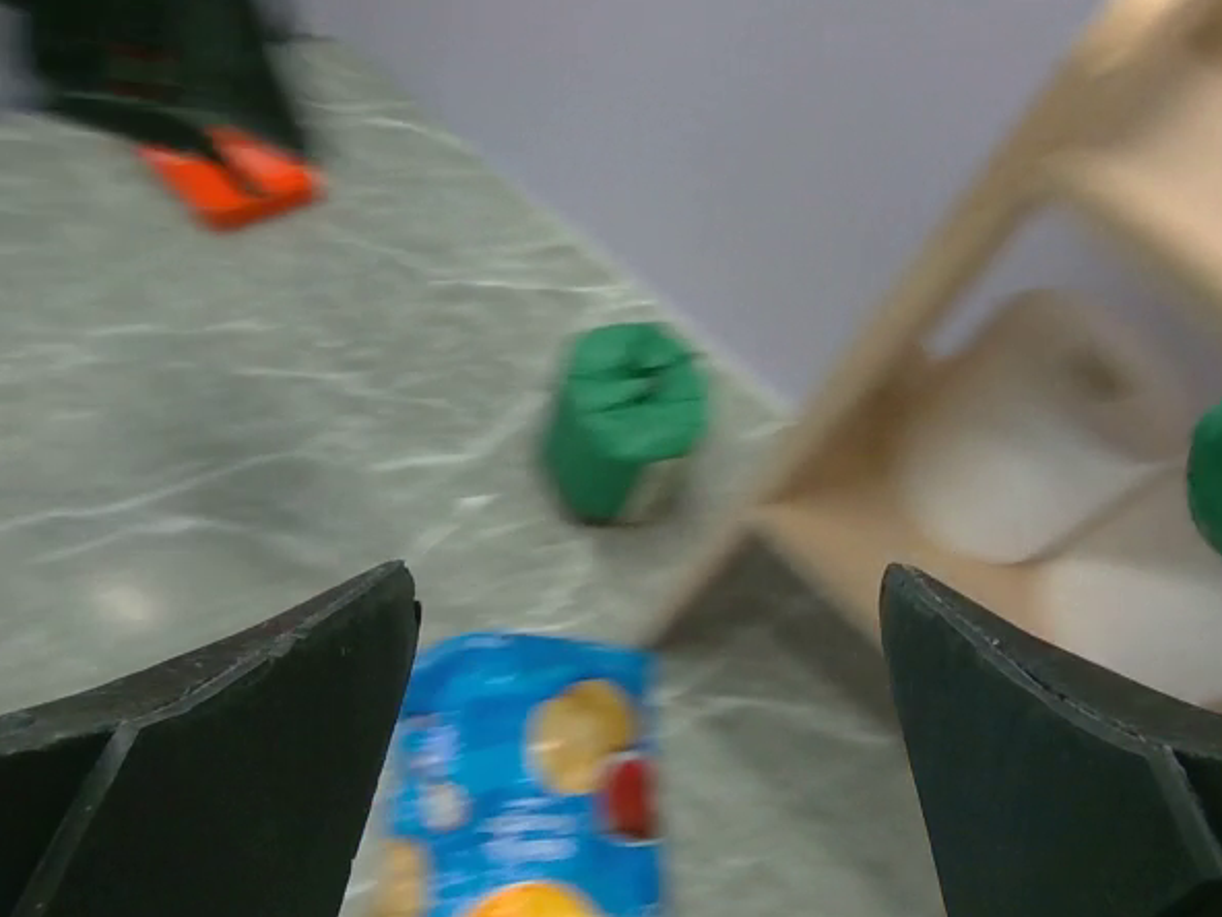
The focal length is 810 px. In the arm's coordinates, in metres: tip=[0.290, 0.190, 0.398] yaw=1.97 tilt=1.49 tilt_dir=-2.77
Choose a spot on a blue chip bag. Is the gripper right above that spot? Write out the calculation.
Blue chip bag: at (523, 854)
Going straight down, the gripper lands at: (473, 889)
Offset right in the image ≈ 0.024 m
Offset up in the image ≈ 0.019 m
Image right, in the arm's axes = (cos(yaw), sin(yaw)) = (cos(1.97), sin(1.97)) = (-0.389, 0.921)
Image up, in the arm's axes = (-sin(yaw), cos(yaw)) = (-0.921, -0.389)
Move = offset right × image right + offset up × image up = 0.024 × (-0.389, 0.921) + 0.019 × (-0.921, -0.389) = (-0.027, 0.015) m
Goal = tip + move = (0.290, 0.190) + (-0.027, 0.015) = (0.263, 0.205) m
Distance to move = √((-0.027)² + 0.015²) = 0.031 m
Lined up (within 0.02 m)? 0.031 ≥ 0.02, so no
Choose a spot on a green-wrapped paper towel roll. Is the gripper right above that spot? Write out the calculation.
Green-wrapped paper towel roll: at (628, 424)
Going straight down, the gripper lands at: (473, 889)
Offset right in the image ≈ 0.054 m
Offset up in the image ≈ 0.270 m
Image right, in the arm's axes = (cos(yaw), sin(yaw)) = (cos(1.97), sin(1.97)) = (-0.389, 0.921)
Image up, in the arm's axes = (-sin(yaw), cos(yaw)) = (-0.921, -0.389)
Move = offset right × image right + offset up × image up = 0.054 × (-0.389, 0.921) + 0.270 × (-0.921, -0.389) = (-0.270, -0.055) m
Goal = tip + move = (0.290, 0.190) + (-0.270, -0.055) = (0.020, 0.135) m
Distance to move = √((-0.270)² + (-0.055)²) = 0.276 m
Lined up (within 0.02 m)? 0.276 ≥ 0.02, so no
